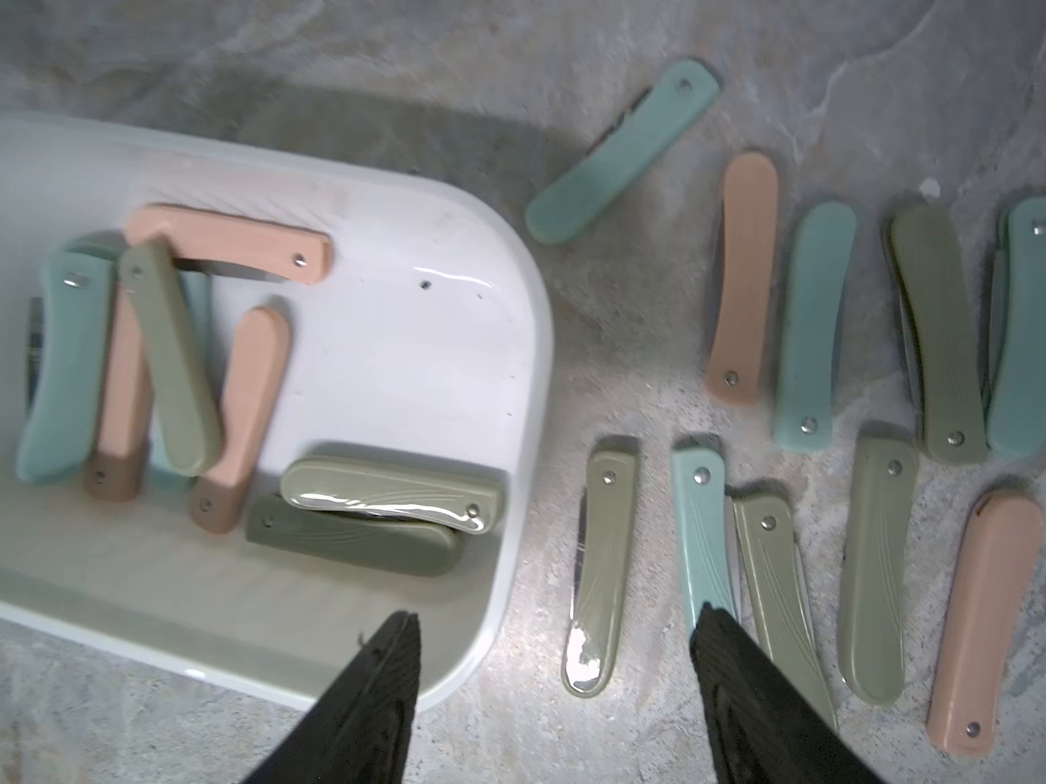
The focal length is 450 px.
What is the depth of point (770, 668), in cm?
7.6
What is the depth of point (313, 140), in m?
0.214
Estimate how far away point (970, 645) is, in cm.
18.5
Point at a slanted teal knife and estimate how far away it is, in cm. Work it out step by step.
Location: (622, 152)
Endpoints: (605, 136), (642, 173)
Apparent size = sqrt((642 - 605)^2 + (173 - 136)^2) = 52 px
Actual size ≈ 2.3 cm
Depth = focal length * actual size / apparent size = 450 * 2.3 / 52 = 19.9 cm
